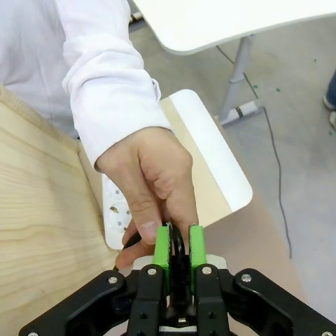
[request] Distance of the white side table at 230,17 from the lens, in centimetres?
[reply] 48.6
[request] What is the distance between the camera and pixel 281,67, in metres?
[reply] 1.427
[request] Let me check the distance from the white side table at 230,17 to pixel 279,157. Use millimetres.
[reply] 973
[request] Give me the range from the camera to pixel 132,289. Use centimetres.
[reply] 9.6
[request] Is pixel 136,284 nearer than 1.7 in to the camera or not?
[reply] No
